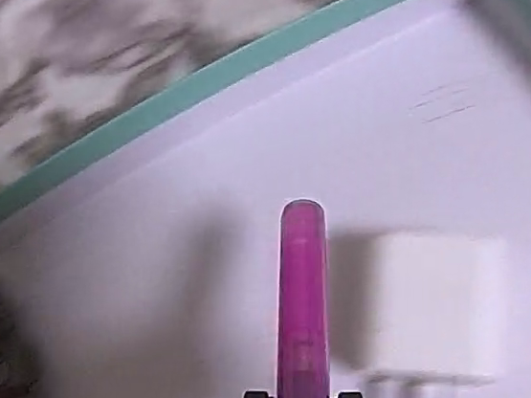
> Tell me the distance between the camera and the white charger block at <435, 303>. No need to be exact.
17 centimetres.
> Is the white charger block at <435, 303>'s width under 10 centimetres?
Yes.
